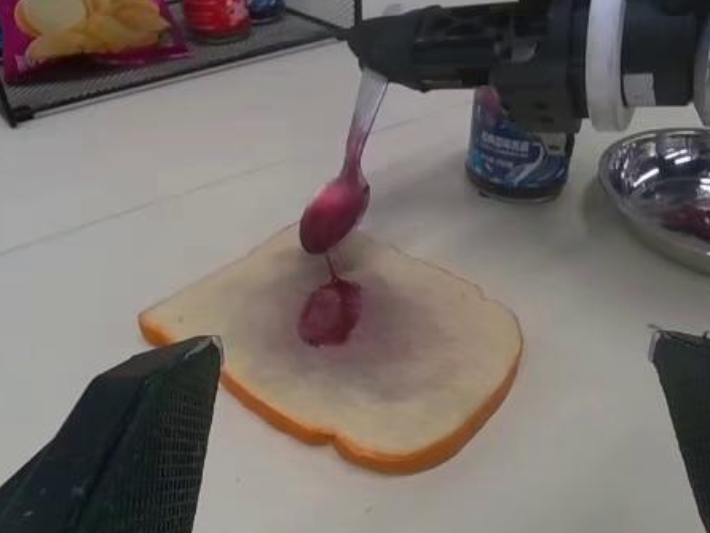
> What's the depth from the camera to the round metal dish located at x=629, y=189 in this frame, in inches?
I'd estimate 13.3 in.
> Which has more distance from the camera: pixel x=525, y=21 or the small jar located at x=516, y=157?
The more distant is the small jar located at x=516, y=157.
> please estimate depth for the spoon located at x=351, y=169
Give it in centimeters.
Roughly 27.8 cm.
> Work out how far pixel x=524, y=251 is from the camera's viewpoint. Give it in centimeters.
About 30.9 cm.
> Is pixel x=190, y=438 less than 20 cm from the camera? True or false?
True
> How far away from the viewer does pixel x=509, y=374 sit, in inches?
About 9.2 in.
